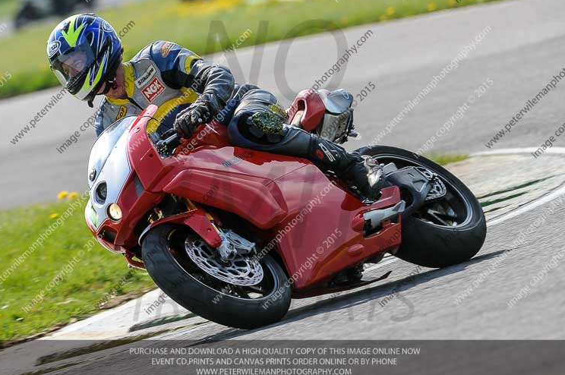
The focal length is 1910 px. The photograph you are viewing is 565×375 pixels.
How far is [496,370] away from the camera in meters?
7.16

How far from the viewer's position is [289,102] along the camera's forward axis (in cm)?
2697

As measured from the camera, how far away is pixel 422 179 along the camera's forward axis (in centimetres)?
1168

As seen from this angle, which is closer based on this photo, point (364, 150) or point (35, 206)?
point (364, 150)

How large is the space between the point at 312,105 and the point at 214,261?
2.04m

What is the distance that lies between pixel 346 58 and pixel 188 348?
19.7 meters

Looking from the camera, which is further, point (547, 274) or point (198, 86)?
point (198, 86)

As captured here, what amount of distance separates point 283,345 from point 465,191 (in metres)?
3.06

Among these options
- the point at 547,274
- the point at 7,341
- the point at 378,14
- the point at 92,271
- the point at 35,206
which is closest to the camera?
the point at 547,274

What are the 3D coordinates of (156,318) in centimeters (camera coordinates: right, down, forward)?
(-85, 89, 1290)

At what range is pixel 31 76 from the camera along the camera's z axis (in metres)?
38.0

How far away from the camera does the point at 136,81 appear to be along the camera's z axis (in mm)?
11629

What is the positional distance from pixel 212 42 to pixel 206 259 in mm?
26343

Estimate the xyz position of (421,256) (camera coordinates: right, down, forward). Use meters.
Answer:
(0.81, 0.41, 11.22)

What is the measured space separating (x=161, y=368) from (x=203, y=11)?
4004 centimetres

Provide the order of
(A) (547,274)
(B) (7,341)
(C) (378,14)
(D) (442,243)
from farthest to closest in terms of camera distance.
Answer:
(C) (378,14), (B) (7,341), (D) (442,243), (A) (547,274)

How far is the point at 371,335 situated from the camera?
879 centimetres

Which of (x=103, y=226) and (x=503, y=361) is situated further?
(x=103, y=226)

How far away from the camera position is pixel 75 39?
1106cm

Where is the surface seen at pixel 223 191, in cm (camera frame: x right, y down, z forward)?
(-32, 2, 1033)

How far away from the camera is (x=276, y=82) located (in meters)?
29.9

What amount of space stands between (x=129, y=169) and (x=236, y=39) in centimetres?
2550

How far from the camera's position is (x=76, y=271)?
16.1 metres
